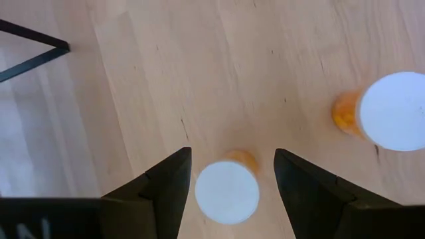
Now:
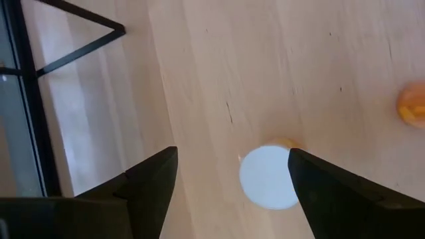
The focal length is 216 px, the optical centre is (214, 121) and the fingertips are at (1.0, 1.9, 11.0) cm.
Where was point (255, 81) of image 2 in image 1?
[207, 96]
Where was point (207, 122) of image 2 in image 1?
[163, 140]
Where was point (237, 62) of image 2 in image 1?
[189, 78]
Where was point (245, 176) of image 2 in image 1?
[201, 192]
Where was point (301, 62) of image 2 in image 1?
[249, 77]
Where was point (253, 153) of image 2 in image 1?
[209, 168]
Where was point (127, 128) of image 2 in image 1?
[76, 151]
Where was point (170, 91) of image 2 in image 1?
[122, 110]
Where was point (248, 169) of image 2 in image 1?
[205, 185]
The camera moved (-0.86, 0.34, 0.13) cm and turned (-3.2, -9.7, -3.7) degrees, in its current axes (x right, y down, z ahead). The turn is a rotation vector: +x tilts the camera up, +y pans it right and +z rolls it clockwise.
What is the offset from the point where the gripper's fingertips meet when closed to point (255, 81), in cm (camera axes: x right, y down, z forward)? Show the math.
In image 1: (207, 96)
Lens distortion: small
Corrected for the turn = (207, 96) rotated by (3.2, 9.7, 3.7) degrees = (246, 84)
Parallax in x = 246 - 255 = -9 px, too small to triangulate
Depth by eye: about 21.0 cm
Right of the camera = (x - centre x) * depth / focal length = (255 - 214) * 21.0 / 216 = 4.0 cm
Down from the camera = (y - centre y) * depth / focal length = (81 - 121) * 21.0 / 216 = -3.9 cm
From the fingertips = (right, down, depth) - fingertips = (4.0, -3.9, 21.0) - (1.0, 1.9, 11.0) = (3.0, -5.8, 10.0) cm
Between the fingers? no
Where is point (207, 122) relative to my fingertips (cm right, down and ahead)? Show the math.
In image 1: (163, 140)
Lens distortion: small
Corrected for the turn = (163, 140) rotated by (3.2, 9.7, 3.7) degrees = (200, 125)
Parallax in x = 200 - 207 = -7 px, too small to triangulate
Depth by eye: about 23.4 cm
Right of the camera = (x - centre x) * depth / focal length = (207 - 214) * 23.4 / 216 = -0.8 cm
Down from the camera = (y - centre y) * depth / focal length = (122 - 121) * 23.4 / 216 = 0.1 cm
From the fingertips = (right, down, depth) - fingertips = (-0.8, 0.1, 23.4) - (1.0, 1.9, 11.0) = (-1.8, -1.8, 12.4) cm
Between the fingers? no
